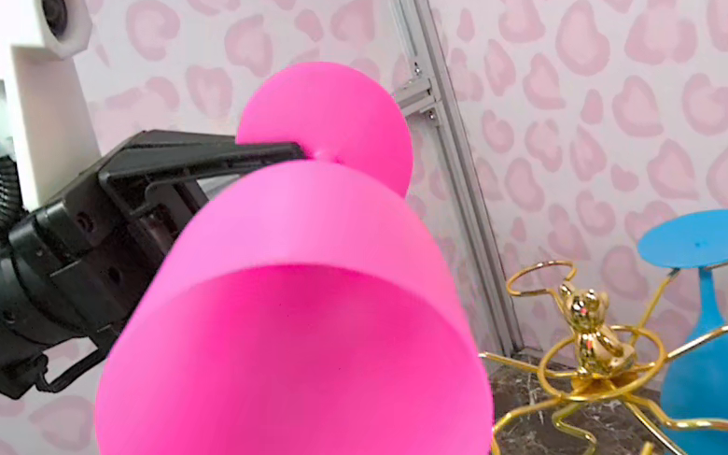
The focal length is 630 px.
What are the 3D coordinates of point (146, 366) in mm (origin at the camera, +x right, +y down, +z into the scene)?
(-42, 27, 127)

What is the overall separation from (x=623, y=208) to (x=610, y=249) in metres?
0.06

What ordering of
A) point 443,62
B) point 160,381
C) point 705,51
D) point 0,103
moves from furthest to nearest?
point 443,62
point 705,51
point 0,103
point 160,381

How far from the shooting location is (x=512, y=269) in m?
0.94

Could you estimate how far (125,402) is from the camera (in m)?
0.13

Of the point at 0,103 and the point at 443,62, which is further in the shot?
the point at 443,62

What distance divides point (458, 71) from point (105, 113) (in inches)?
17.31

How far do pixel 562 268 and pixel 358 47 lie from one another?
1.273 feet

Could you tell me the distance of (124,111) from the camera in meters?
0.73

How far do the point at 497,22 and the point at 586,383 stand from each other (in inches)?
22.33

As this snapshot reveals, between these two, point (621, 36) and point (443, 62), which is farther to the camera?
point (443, 62)

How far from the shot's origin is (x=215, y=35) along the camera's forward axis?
778 millimetres

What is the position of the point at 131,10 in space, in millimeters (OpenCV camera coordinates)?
(-239, -205, 736)

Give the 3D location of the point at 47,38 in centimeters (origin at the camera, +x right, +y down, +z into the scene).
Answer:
(-11.5, -6.2, 25.9)

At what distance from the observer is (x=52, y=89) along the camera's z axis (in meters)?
0.28

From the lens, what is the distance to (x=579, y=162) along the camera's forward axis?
761mm

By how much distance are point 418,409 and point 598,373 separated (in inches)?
8.31

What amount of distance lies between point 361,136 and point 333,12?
2.015ft

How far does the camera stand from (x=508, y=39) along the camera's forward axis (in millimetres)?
787

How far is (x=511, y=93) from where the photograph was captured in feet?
2.67

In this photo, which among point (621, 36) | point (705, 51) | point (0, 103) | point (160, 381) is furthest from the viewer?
point (621, 36)

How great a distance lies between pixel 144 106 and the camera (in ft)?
2.43

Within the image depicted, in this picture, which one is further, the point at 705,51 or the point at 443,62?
the point at 443,62
